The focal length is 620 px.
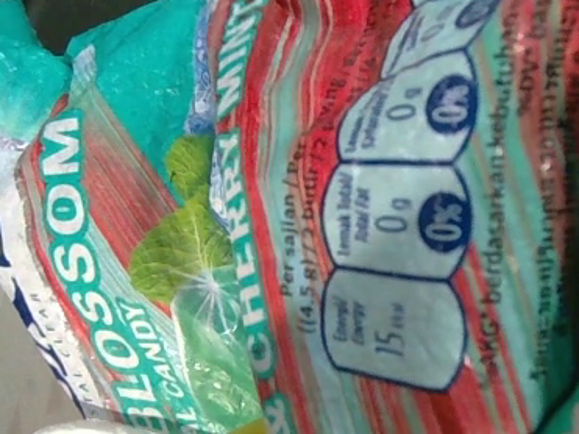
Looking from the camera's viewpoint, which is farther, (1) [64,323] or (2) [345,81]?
(1) [64,323]

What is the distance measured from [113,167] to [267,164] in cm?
3.8

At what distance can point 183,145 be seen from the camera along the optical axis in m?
0.09

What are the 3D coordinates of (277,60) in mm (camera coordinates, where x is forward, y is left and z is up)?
(75, 1, 19)

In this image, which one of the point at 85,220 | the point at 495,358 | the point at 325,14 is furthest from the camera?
the point at 85,220

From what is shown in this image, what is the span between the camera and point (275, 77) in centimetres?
7.3

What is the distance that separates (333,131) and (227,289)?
0.116ft

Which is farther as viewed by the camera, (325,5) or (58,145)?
(58,145)

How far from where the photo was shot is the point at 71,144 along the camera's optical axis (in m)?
0.10

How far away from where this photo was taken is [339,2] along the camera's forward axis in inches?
2.88

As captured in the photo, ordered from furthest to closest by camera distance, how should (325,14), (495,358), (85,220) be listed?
(85,220) → (325,14) → (495,358)

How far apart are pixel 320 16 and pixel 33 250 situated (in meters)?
0.06

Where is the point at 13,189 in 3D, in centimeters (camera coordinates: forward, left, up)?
(10.6, 4.5, 0.5)

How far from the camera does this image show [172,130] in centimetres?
9.1

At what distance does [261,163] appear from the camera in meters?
0.07

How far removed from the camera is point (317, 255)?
60mm

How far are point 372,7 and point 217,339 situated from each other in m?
0.05

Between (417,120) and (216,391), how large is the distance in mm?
60

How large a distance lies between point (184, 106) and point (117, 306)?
0.03m

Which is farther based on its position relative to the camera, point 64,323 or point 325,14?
point 64,323

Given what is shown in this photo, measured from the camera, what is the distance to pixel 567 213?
0.166 feet

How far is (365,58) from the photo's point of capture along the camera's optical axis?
0.07 m

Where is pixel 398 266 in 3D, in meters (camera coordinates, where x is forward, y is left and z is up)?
(0.055, -0.010, -0.004)
